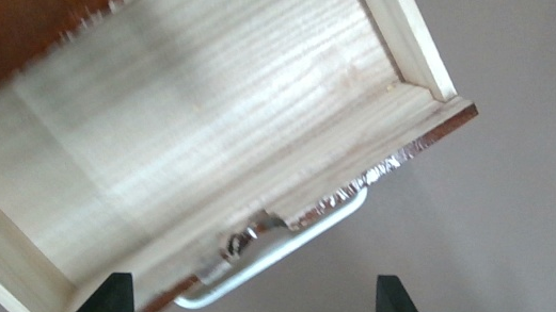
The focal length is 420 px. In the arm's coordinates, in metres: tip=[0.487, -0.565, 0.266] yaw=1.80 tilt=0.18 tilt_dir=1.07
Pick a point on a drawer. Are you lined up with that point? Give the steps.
Drawer: at (212, 104)
Going straight down, the gripper lands at: (240, 183)
Gap right in the picture ≈ -0.017 m
Gap up in the picture ≈ 0.059 m
Picture right, in the arm's axes = (cos(yaw), sin(yaw)) = (cos(1.80), sin(1.80)) = (-0.227, 0.974)
Picture up, in the arm's axes = (-sin(yaw), cos(yaw)) = (-0.974, -0.227)
Move = gap right × picture right + gap up × picture up = -0.017 × (-0.227, 0.974) + 0.059 × (-0.974, -0.227) = (-0.054, -0.030) m
Goal = tip + move = (0.487, -0.565) + (-0.054, -0.030) = (0.433, -0.595) m
Length of the move = √((-0.054)² + (-0.030)²) = 0.062 m
Lined up (within 0.02 m)? 0.062 ≥ 0.02, so no
